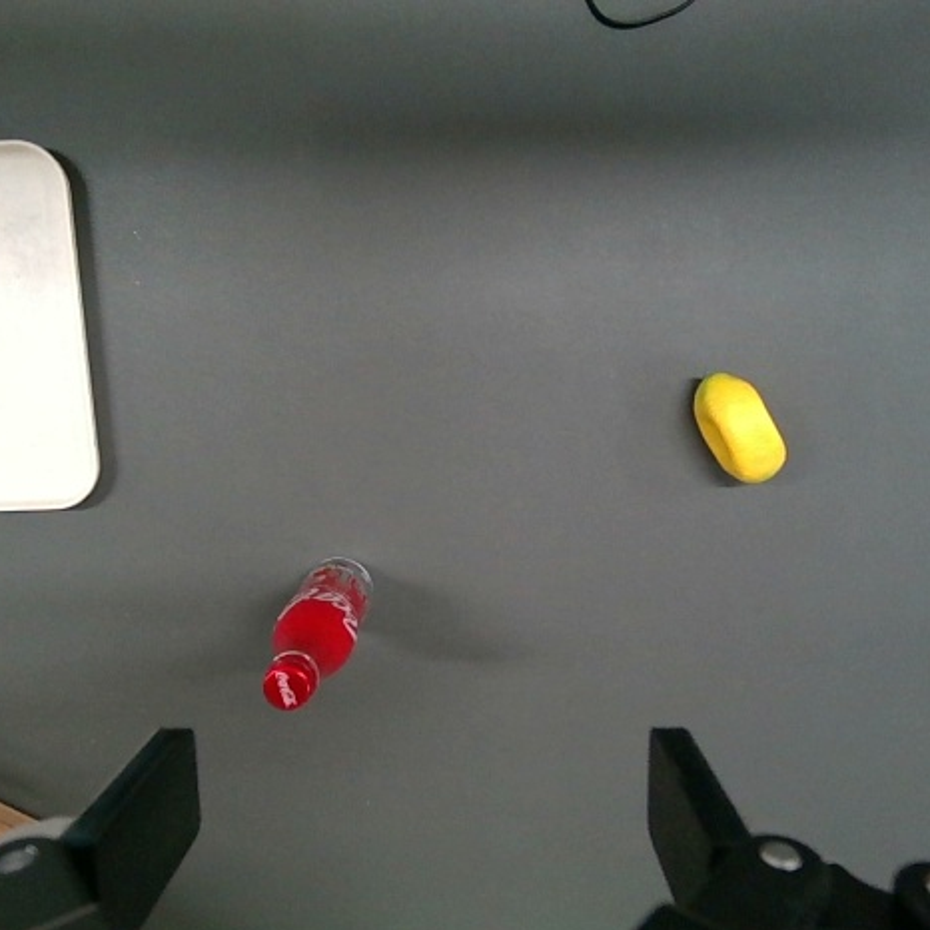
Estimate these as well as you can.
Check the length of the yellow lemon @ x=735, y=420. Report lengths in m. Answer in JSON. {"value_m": 0.087}
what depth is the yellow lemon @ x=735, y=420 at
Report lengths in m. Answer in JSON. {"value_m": 0.540}
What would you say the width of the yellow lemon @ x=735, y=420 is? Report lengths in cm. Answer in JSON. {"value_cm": 4.8}
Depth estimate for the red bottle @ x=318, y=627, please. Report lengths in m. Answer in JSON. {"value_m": 0.476}
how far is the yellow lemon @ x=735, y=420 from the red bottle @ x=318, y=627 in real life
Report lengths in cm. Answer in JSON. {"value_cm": 31.8}
